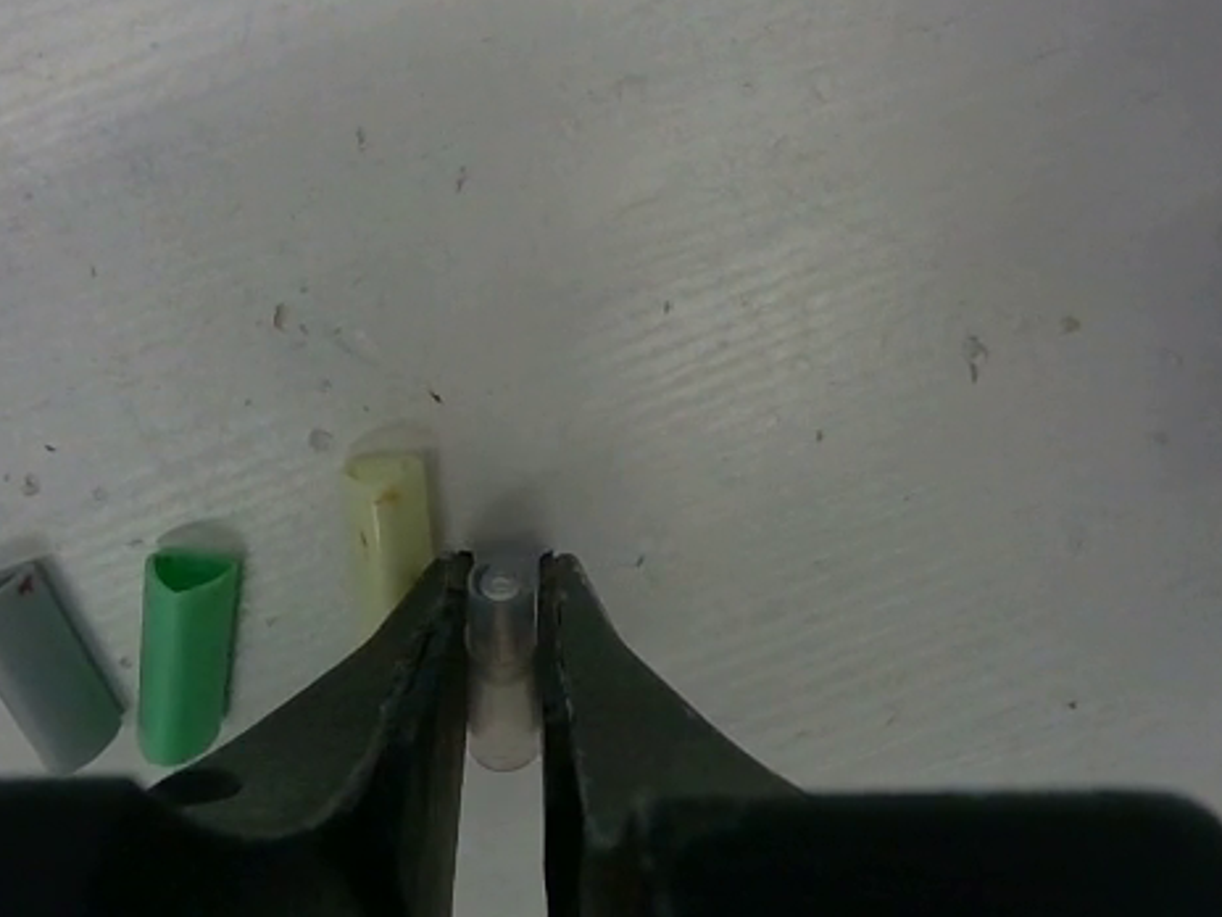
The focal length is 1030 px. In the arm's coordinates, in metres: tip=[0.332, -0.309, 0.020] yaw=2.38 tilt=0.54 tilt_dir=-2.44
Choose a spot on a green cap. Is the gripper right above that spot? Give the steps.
Green cap: pixel (188, 581)
Where the gripper would land: (520, 573)
Error right in the image ≈ -0.048 m
Error up in the image ≈ -0.002 m
Image right, in the arm's axes = (cos(yaw), sin(yaw)) = (cos(2.38), sin(2.38)) = (-0.724, 0.690)
Image up, in the arm's axes = (-sin(yaw), cos(yaw)) = (-0.690, -0.724)
Move = error right · image right + error up · image up = -0.048 · (-0.724, 0.690) + (-0.002) · (-0.690, -0.724) = (0.036, -0.032) m
New position = tip + move = (0.332, -0.309) + (0.036, -0.032) = (0.368, -0.341) m
Length of the move = √(0.036² + (-0.032)²) = 0.048 m
Lined up (within 0.02 m)? 0.048 ≥ 0.02, so no
